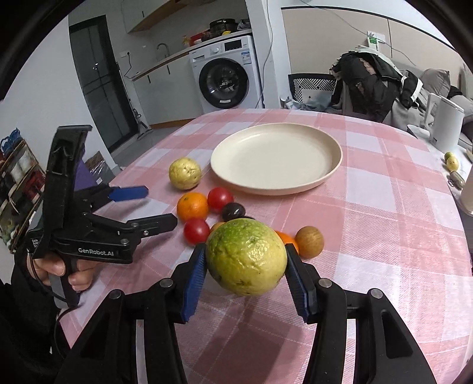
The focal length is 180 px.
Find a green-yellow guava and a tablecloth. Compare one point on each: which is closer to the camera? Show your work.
Green-yellow guava: at (246, 256), depth ≈ 9.0 cm
Tablecloth: at (384, 236), depth ≈ 15.1 cm
Comparison: 9.0 < 15.1
Answer: green-yellow guava
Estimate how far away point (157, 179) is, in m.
0.30
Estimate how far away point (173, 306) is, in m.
0.06
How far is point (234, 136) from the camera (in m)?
0.31
